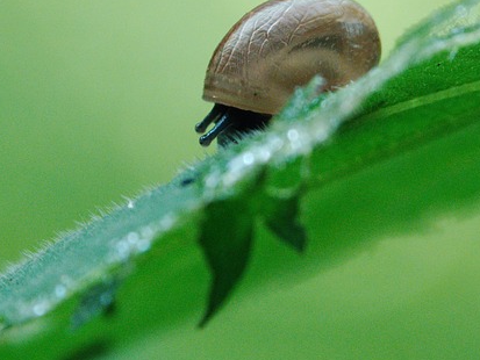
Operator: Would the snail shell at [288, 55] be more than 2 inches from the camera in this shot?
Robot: Yes.
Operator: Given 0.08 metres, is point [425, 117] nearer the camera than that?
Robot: Yes.
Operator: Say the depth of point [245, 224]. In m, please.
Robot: Approx. 0.042 metres.
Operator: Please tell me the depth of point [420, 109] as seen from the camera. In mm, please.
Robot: Approx. 46 millimetres.
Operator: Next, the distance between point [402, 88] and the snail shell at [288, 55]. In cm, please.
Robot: Approx. 3.1 centimetres.
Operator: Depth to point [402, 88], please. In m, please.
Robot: Approx. 0.047 metres.
